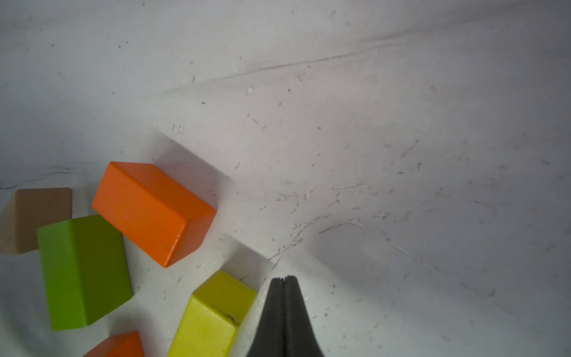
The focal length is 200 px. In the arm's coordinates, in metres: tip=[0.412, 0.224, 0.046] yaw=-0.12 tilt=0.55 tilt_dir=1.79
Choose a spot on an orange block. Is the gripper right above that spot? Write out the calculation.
Orange block: pixel (141, 201)
Spot straight below the gripper: (292, 265)
Gap right in the image ≈ -0.081 m
Gap up in the image ≈ 0.037 m
Image right, in the arm's axes = (cos(yaw), sin(yaw)) = (cos(-0.12), sin(-0.12)) = (0.993, -0.120)
Image up, in the arm's axes = (-sin(yaw), cos(yaw)) = (0.120, 0.993)
Move = gap right · image right + gap up · image up = -0.081 · (0.993, -0.120) + 0.037 · (0.120, 0.993) = (-0.076, 0.046) m
New position = tip + move = (0.412, 0.224) + (-0.076, 0.046) = (0.336, 0.270) m
Length of the move = √((-0.076)² + 0.046²) = 0.089 m
Lined up (within 0.02 m)? 0.089 ≥ 0.02, so no
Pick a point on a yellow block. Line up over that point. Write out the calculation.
Yellow block: pixel (221, 301)
Spot straight below the gripper: (292, 265)
Gap right in the image ≈ -0.036 m
Gap up in the image ≈ -0.013 m
Image right, in the arm's axes = (cos(yaw), sin(yaw)) = (cos(-0.12), sin(-0.12)) = (0.993, -0.120)
Image up, in the arm's axes = (-sin(yaw), cos(yaw)) = (0.120, 0.993)
Move = gap right · image right + gap up · image up = -0.036 · (0.993, -0.120) + (-0.013) · (0.120, 0.993) = (-0.037, -0.009) m
New position = tip + move = (0.412, 0.224) + (-0.037, -0.009) = (0.375, 0.215) m
Length of the move = √((-0.037)² + (-0.009)²) = 0.038 m
Lined up before moving (within 0.02 m)? 0.038 ≥ 0.02, so no
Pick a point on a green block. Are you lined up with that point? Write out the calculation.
Green block: pixel (82, 250)
Spot straight below the gripper: (292, 265)
Gap right in the image ≈ -0.128 m
Gap up in the image ≈ 0.007 m
Image right, in the arm's axes = (cos(yaw), sin(yaw)) = (cos(-0.12), sin(-0.12)) = (0.993, -0.120)
Image up, in the arm's axes = (-sin(yaw), cos(yaw)) = (0.120, 0.993)
Move = gap right · image right + gap up · image up = -0.128 · (0.993, -0.120) + 0.007 · (0.120, 0.993) = (-0.126, 0.022) m
New position = tip + move = (0.412, 0.224) + (-0.126, 0.022) = (0.286, 0.246) m
Length of the move = √((-0.126)² + 0.022²) = 0.128 m
Lined up (within 0.02 m)? 0.128 ≥ 0.02, so no
